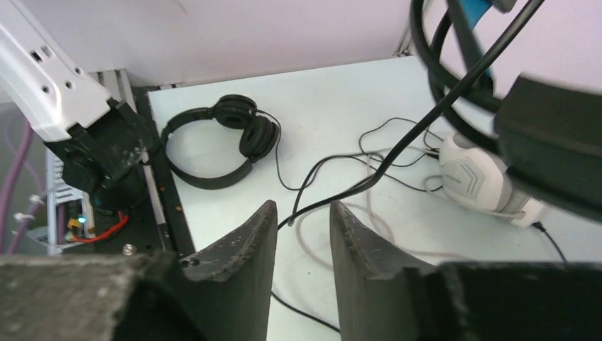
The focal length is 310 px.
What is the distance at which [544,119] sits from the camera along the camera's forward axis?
8.2cm

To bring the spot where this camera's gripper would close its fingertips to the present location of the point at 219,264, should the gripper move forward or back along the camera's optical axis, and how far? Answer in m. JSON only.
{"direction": "back", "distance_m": 0.074}

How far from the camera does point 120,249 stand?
36.7cm

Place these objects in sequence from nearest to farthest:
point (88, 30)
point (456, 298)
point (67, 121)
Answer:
1. point (456, 298)
2. point (67, 121)
3. point (88, 30)

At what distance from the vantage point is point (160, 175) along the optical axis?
1.503 ft

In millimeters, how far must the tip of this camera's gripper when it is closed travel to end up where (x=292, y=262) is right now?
272

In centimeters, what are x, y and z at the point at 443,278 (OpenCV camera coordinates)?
(1.5, 1.2, 3.3)

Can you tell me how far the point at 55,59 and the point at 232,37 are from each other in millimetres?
422

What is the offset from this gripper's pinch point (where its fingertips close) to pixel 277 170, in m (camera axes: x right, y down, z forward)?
(-0.040, -0.018, 0.343)

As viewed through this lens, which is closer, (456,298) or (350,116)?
(456,298)

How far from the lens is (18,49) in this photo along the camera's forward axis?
249mm

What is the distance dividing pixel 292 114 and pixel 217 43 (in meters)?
0.230

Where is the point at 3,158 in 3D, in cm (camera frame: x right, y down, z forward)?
(-42.5, -1.8, 42.9)

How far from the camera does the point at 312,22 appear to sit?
703mm

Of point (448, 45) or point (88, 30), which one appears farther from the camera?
point (448, 45)

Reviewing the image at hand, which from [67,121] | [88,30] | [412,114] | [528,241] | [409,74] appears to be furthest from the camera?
[409,74]

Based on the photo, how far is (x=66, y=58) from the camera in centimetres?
27.9

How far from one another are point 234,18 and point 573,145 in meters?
0.654

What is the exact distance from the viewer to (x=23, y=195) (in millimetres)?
401

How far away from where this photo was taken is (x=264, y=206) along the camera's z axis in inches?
5.22

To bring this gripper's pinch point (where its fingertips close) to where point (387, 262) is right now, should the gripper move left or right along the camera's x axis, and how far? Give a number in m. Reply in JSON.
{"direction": "right", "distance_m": 0.022}

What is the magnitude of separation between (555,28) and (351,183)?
50.1cm

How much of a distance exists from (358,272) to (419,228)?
443 millimetres

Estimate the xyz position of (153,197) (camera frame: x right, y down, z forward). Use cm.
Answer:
(-20.9, 3.8, 42.4)

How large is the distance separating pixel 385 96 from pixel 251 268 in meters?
0.667

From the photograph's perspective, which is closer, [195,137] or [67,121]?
[67,121]

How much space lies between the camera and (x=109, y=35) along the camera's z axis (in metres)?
0.543
